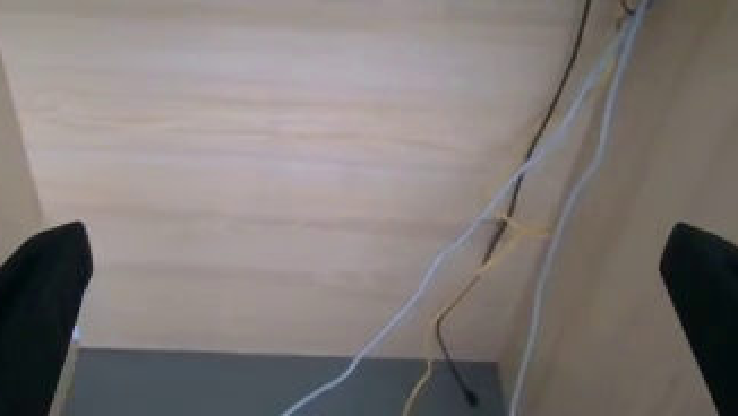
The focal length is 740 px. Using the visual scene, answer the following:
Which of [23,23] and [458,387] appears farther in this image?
[458,387]

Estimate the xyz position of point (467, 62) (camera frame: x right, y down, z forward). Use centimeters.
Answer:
(12.7, -18.0, 99.3)

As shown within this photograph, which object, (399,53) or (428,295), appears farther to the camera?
(428,295)

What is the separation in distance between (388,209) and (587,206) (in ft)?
0.928

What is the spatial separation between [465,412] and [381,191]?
17.53 inches

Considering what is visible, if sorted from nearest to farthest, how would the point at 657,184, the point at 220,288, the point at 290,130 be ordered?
1. the point at 657,184
2. the point at 290,130
3. the point at 220,288

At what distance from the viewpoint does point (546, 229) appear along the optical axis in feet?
3.853

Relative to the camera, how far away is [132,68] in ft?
3.189

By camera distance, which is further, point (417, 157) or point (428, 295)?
point (428, 295)

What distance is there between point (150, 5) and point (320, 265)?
1.584 feet

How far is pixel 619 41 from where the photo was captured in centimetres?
95.0

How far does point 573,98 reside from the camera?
1.027m

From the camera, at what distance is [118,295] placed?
1239mm

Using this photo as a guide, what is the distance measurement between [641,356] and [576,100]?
346 millimetres

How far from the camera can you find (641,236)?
0.899 m

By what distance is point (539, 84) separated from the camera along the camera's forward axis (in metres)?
1.018

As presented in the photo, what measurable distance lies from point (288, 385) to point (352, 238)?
1.027 feet

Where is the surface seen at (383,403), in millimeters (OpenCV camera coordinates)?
(29, 345, 1297)

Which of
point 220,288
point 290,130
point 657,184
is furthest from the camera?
point 220,288

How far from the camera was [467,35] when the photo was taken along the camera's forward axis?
0.970 metres

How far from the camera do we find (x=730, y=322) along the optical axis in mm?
106

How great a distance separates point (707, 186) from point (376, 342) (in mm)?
694

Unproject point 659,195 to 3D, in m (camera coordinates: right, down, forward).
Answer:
(0.324, -0.010, 0.866)
